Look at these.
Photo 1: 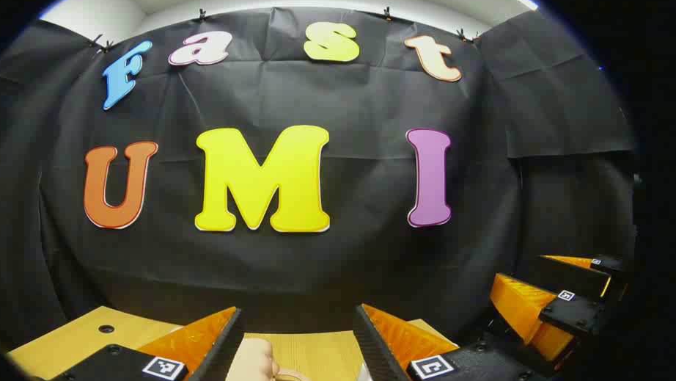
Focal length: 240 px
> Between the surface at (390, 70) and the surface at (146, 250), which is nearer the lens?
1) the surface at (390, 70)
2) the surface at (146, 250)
2
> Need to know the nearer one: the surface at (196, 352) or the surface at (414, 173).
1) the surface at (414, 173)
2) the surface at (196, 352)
2
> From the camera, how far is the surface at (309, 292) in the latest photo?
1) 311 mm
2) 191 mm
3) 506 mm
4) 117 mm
3
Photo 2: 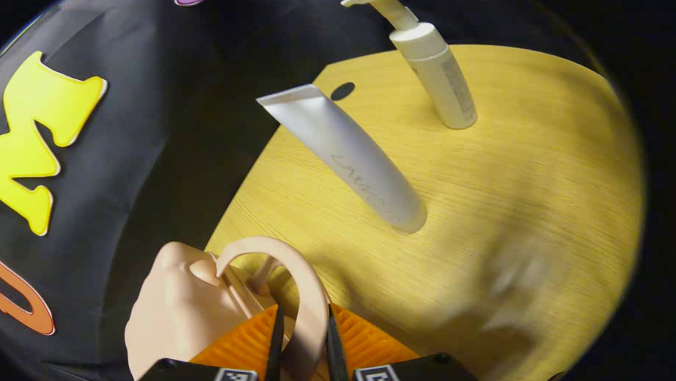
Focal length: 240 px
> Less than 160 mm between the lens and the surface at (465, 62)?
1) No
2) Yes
1
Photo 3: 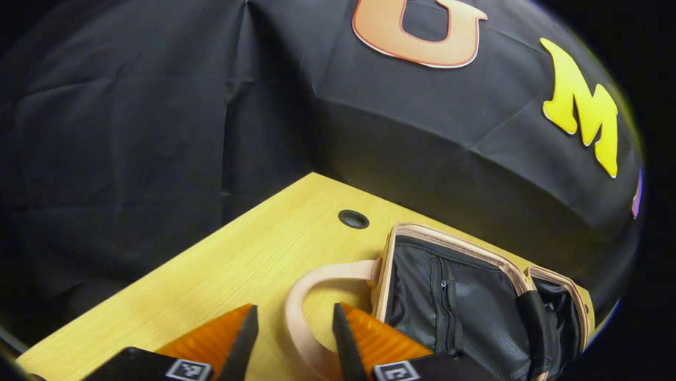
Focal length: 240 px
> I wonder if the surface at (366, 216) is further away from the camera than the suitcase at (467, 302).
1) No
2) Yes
2
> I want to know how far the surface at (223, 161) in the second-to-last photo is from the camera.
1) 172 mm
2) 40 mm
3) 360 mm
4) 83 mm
3
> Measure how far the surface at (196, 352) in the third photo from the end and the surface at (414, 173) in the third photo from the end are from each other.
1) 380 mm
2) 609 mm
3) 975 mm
2
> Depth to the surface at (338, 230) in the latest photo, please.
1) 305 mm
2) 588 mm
1
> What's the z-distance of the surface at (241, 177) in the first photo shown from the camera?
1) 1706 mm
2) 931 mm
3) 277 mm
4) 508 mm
4
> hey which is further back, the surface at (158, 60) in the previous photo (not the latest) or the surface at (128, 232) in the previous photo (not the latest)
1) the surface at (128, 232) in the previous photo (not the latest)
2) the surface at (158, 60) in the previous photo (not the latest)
1
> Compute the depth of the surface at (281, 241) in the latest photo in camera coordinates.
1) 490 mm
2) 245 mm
2
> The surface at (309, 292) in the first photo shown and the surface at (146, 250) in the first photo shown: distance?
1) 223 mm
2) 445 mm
2
